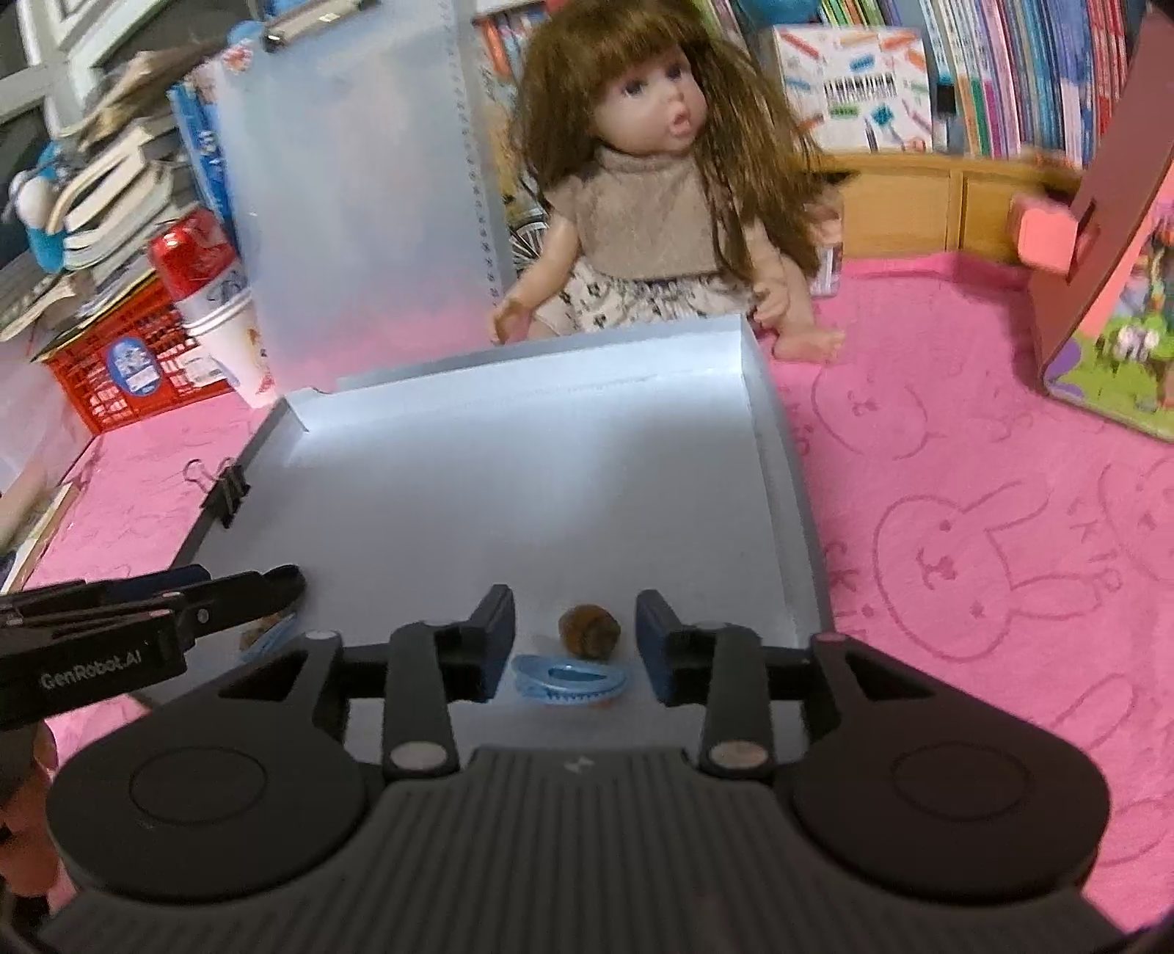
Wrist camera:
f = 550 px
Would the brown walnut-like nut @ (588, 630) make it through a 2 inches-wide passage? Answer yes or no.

yes

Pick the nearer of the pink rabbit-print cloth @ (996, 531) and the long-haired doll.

the pink rabbit-print cloth

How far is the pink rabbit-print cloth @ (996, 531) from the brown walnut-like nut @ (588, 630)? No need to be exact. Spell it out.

seven inches

